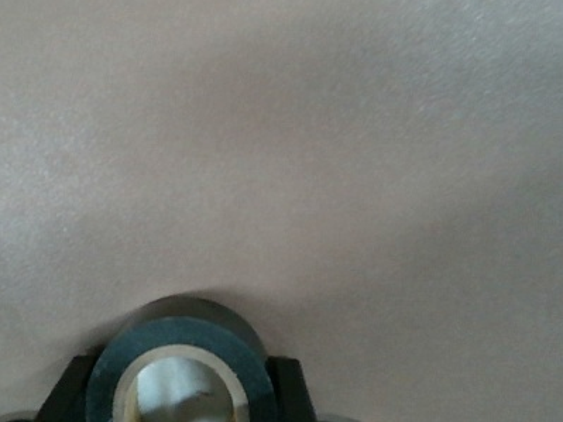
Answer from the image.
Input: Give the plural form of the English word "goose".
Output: The plural of "goose" is "geese".
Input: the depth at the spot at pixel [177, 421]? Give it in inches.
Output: 6.0 inches
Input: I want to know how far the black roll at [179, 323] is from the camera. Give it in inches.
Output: 5.3 inches
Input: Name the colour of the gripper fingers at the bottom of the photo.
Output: Black
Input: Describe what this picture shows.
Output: A dark roll that looks like tape, with a pale inner ring, sits between two black gripper fingers at the bottom edge, against a plain greyish-beige surface.
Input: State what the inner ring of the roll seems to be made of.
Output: It seems to be made of cardboard.
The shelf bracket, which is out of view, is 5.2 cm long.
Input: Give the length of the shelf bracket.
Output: The shelf bracket is 5.2 cm long.
